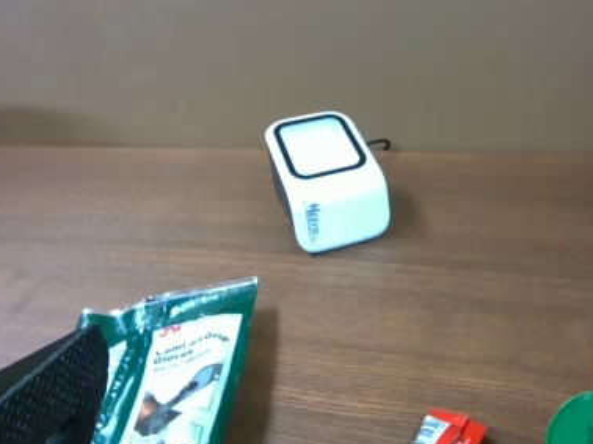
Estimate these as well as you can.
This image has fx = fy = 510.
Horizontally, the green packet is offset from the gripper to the left.
